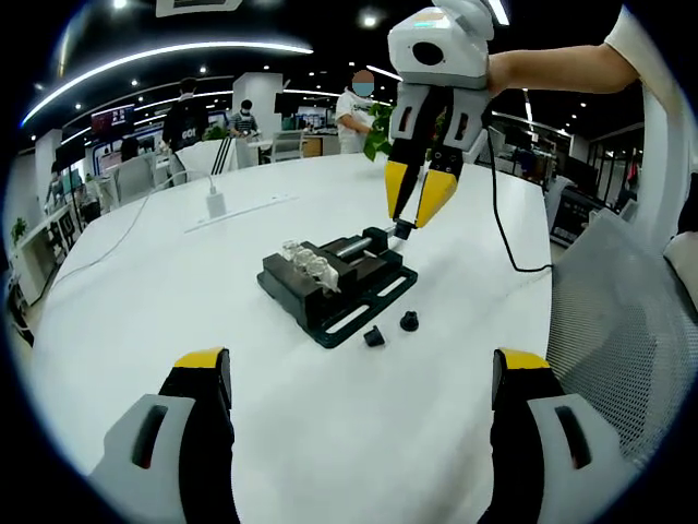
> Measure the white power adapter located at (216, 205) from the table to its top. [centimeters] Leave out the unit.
5.8
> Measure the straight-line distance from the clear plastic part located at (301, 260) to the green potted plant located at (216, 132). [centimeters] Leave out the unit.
349.7
